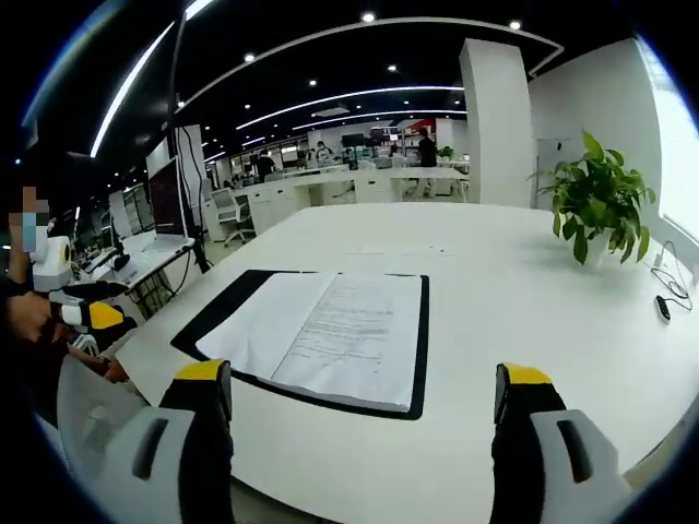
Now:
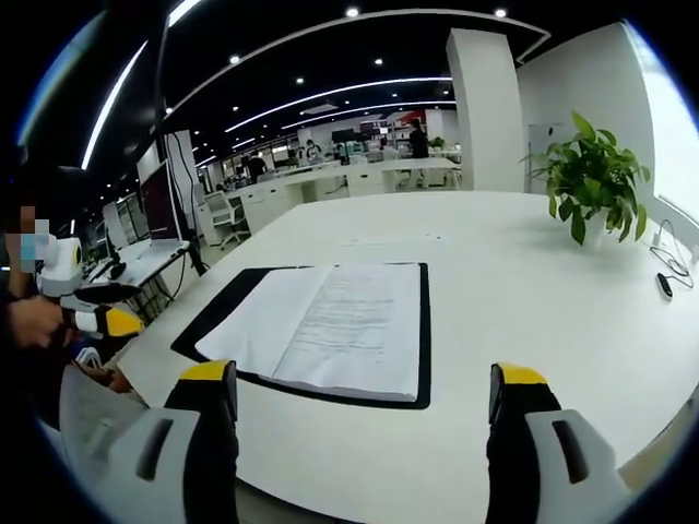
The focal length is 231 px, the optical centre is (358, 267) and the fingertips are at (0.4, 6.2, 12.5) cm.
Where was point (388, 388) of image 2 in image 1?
[383, 398]
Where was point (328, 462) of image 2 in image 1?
[322, 465]
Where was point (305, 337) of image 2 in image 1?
[305, 343]
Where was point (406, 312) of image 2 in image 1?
[405, 324]
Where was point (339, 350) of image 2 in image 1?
[338, 358]
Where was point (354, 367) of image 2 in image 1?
[352, 375]
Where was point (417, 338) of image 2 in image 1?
[414, 351]
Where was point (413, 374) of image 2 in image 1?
[408, 386]
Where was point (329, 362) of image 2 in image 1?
[328, 369]
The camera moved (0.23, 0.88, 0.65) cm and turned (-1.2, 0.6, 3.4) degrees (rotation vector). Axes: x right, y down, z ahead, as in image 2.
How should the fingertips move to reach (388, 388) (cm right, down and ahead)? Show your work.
Same point in image 1: (383, 398)
Lens distortion: too large to triangulate
Estimated depth ≈ 23.1 cm
Right of the camera ≈ 3.3 cm
Down from the camera ≈ 13.5 cm
Offset = (right, down, depth) - fingertips = (3.3, 13.5, 23.1) - (0.4, 6.2, 12.5) = (2.9, 7.3, 10.6) cm
Would the fingertips close on that exact spot? no
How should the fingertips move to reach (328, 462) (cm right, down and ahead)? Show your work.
Same point in image 1: (322, 465)
Lens distortion: too large to triangulate
Estimated depth ≈ 17.0 cm
Right of the camera ≈ -3.1 cm
Down from the camera ≈ 19.7 cm
Offset = (right, down, depth) - fingertips = (-3.1, 19.7, 17.0) - (0.4, 6.2, 12.5) = (-3.5, 13.5, 4.5) cm
Would the fingertips close on that exact spot? no
